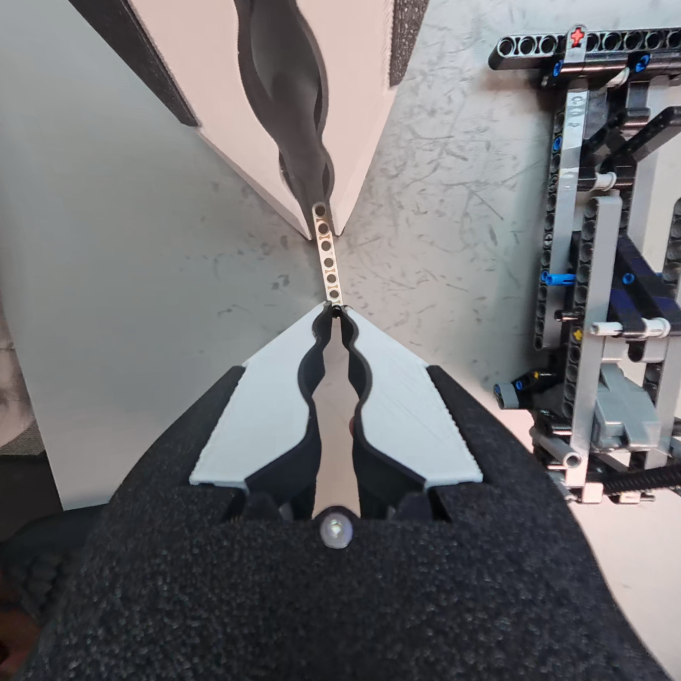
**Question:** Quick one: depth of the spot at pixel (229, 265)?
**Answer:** 6.1 inches

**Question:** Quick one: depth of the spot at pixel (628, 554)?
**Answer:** 8.3 inches

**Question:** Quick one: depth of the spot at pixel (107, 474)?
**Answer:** 7.8 inches

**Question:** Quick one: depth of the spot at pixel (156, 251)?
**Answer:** 6.0 inches

